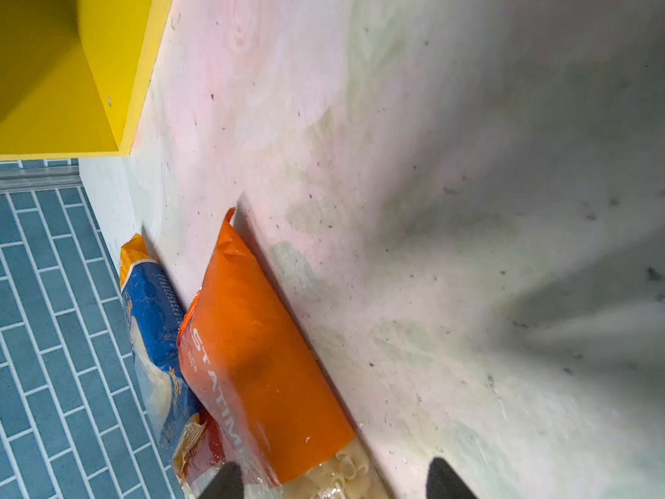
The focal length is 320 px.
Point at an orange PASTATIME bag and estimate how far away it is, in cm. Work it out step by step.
Location: (251, 370)
Edges: (203, 281), (305, 472)
Apparent size = √((305 - 203)² + (472 - 281)²) = 217 px
True size ≈ 12.9 cm
Distance = focal length · true size / apparent size = 320 · 12.9 / 217 = 19.0 cm
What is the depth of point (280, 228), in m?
0.192
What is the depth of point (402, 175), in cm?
12.3
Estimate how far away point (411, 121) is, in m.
0.114
